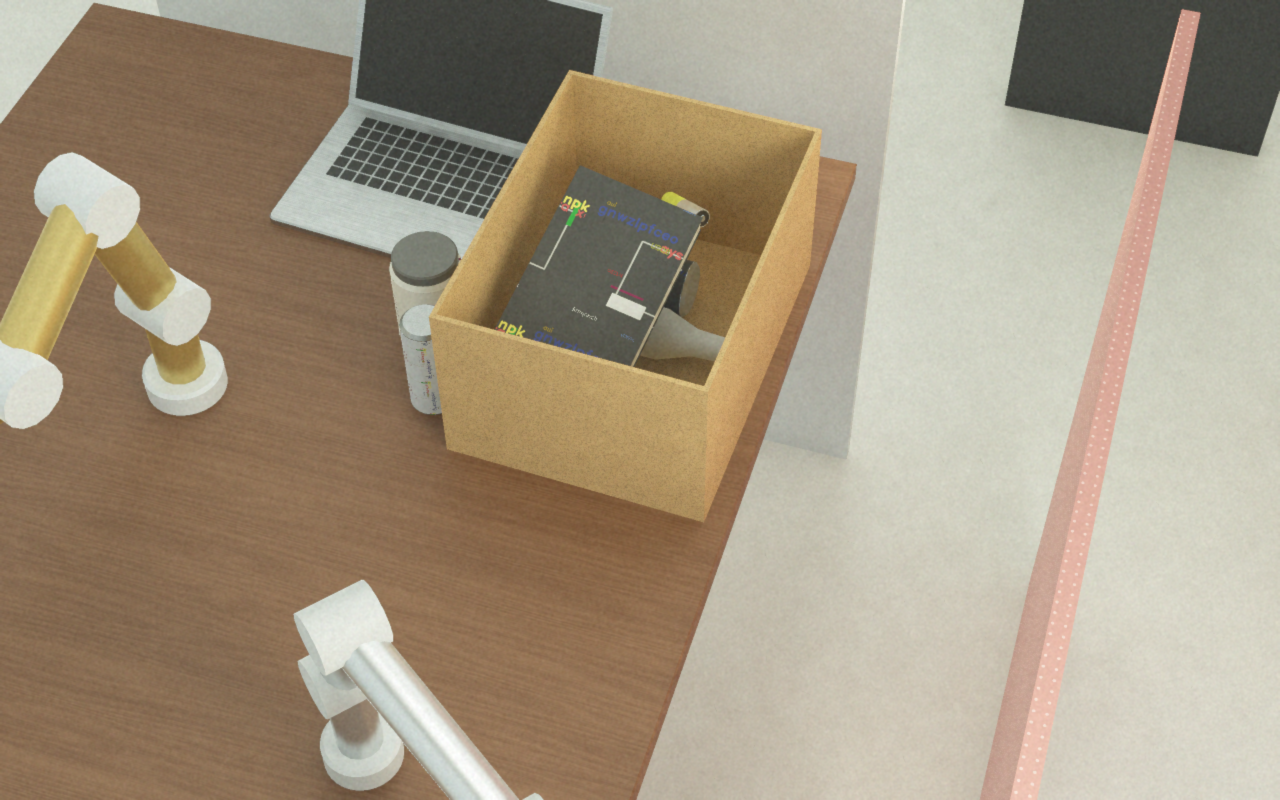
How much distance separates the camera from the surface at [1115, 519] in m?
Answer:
3.05
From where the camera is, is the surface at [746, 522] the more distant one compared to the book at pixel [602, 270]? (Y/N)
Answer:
Y
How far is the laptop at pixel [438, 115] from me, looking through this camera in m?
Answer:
2.44
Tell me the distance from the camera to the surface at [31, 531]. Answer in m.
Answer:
2.07
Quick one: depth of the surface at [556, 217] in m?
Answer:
2.11
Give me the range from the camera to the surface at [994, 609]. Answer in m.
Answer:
2.94
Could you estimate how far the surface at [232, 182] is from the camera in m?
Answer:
2.40
